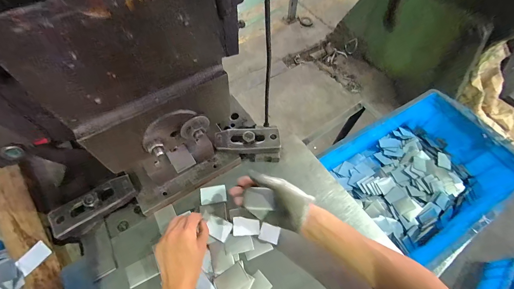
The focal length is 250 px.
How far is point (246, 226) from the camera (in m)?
0.452
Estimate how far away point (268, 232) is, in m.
0.447
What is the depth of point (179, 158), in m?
0.443
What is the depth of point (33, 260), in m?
0.430
